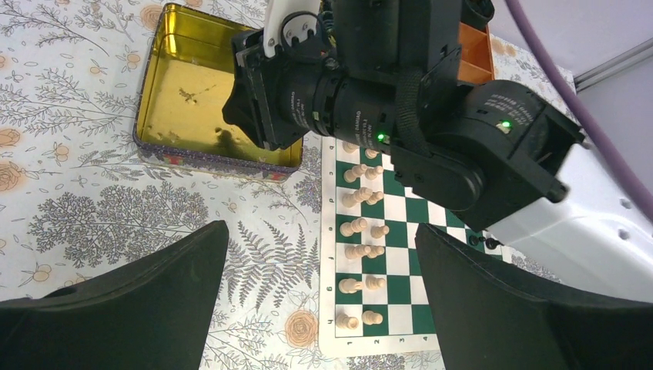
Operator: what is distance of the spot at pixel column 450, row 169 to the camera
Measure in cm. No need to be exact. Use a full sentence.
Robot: The range from the camera to the spot at pixel column 450, row 169 is 17 cm.
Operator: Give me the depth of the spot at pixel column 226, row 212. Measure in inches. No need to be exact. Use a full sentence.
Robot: Seen from the camera, the spot at pixel column 226, row 212 lies at a depth of 15 in.
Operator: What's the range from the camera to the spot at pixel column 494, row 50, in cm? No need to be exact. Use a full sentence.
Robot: In this image, the depth of the spot at pixel column 494, row 50 is roughly 68 cm.
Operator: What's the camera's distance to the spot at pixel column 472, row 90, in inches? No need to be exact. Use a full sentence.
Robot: The camera is separated from the spot at pixel column 472, row 90 by 8 in.
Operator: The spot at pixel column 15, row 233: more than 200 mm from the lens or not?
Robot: yes
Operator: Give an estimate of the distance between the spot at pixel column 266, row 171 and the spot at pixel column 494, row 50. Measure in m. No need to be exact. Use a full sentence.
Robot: The straight-line distance between the spot at pixel column 266, row 171 and the spot at pixel column 494, row 50 is 0.58 m.
